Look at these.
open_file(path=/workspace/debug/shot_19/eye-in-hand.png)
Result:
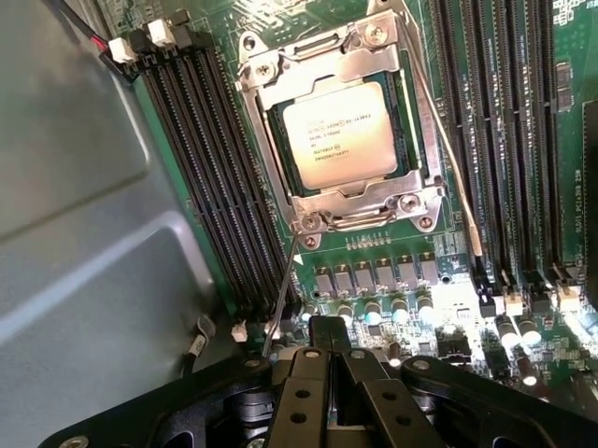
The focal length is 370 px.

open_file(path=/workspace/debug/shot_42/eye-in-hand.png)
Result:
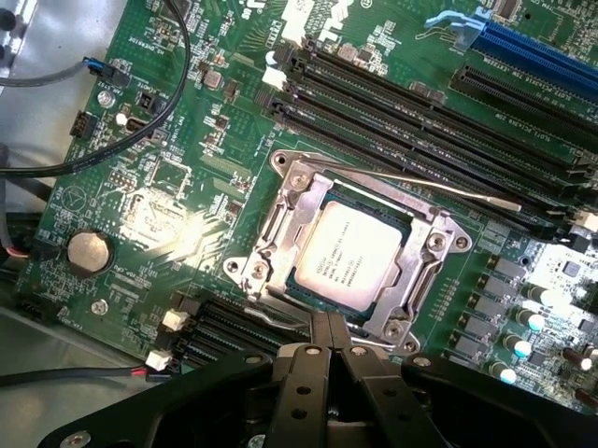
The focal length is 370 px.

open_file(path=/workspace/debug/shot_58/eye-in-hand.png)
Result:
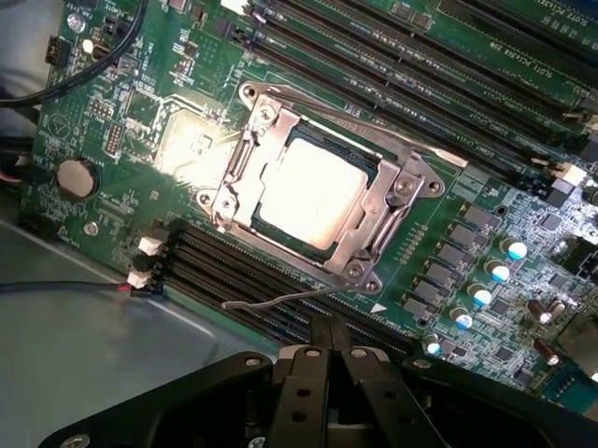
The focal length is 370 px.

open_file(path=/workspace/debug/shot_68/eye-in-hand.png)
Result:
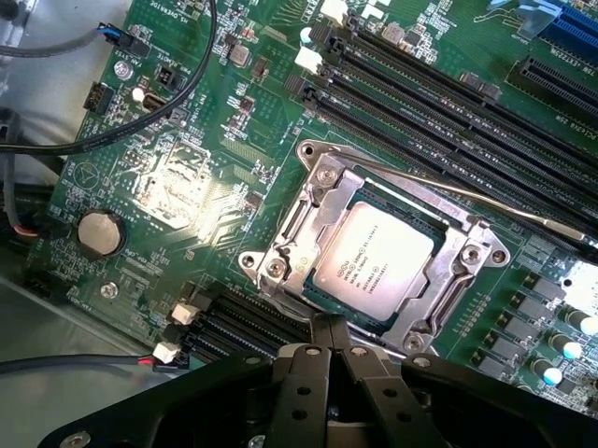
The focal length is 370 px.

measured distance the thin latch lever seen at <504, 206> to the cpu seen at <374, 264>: 0.058 m
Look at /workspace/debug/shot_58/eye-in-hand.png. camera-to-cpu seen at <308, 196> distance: 0.168 m
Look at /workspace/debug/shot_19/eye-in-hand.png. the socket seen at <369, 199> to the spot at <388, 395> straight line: 0.093 m
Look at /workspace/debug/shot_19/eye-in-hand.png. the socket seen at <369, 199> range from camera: 0.162 m
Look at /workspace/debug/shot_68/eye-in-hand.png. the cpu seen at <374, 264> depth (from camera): 0.155 m
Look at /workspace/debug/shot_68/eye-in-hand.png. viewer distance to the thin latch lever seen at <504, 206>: 0.150 m
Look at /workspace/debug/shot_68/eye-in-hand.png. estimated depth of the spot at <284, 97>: 0.156 m
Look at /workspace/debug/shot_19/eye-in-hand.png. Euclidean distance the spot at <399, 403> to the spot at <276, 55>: 0.133 m
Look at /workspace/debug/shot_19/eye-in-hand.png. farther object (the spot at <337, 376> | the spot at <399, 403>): the spot at <337, 376>
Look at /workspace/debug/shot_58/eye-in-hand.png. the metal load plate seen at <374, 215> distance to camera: 0.166 m
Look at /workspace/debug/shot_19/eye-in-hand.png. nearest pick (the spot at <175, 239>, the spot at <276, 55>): the spot at <276, 55>
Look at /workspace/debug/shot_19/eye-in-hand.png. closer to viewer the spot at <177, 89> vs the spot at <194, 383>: the spot at <194, 383>
